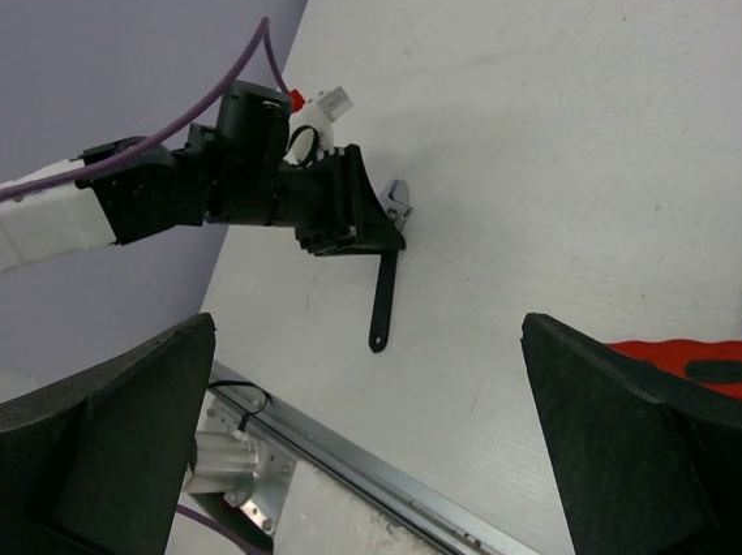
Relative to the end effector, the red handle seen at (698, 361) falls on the right.
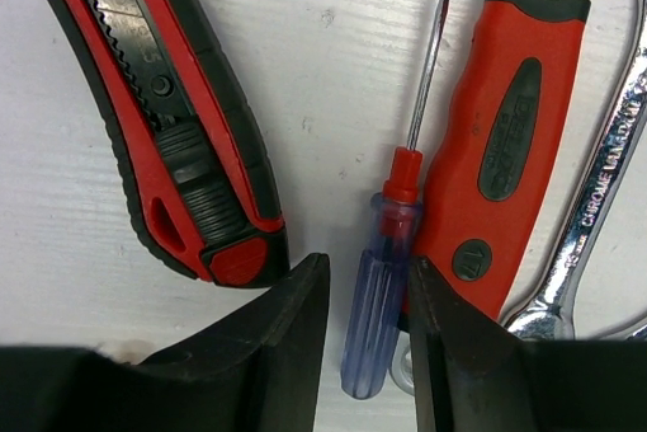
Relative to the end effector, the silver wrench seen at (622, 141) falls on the right.
